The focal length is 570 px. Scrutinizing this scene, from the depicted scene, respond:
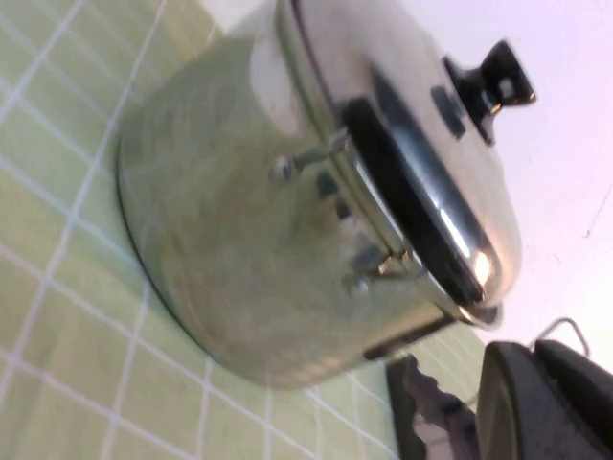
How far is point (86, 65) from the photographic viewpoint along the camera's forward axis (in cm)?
37.4

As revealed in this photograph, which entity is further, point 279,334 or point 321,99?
point 279,334

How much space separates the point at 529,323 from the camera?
0.80m

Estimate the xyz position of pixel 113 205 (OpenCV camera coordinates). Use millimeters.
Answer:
(-108, -15, 320)

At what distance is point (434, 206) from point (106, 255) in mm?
165

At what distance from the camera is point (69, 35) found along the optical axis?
1.233ft

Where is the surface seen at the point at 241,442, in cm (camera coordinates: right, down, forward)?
(-3.4, 10.9, 30.0)

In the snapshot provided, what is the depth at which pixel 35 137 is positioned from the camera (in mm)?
301

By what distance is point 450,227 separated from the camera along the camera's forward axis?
0.874ft

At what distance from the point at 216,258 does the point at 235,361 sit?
0.07 m

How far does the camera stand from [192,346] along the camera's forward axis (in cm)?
30.9

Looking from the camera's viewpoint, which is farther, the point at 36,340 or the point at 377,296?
the point at 377,296

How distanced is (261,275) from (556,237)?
52.4cm

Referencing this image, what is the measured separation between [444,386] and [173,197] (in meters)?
0.39

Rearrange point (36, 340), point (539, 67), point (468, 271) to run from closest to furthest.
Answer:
point (36, 340) → point (468, 271) → point (539, 67)

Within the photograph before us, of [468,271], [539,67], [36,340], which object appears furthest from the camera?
[539,67]

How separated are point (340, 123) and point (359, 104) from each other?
0.042 ft

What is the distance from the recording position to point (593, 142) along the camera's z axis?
61.0cm

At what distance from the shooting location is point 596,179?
641 mm

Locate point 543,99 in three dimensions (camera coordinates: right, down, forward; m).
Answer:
(0.236, -0.134, 0.580)

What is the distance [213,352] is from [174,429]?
0.177 feet

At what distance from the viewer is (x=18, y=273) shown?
0.25 metres

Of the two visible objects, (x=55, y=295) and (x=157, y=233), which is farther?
(x=157, y=233)
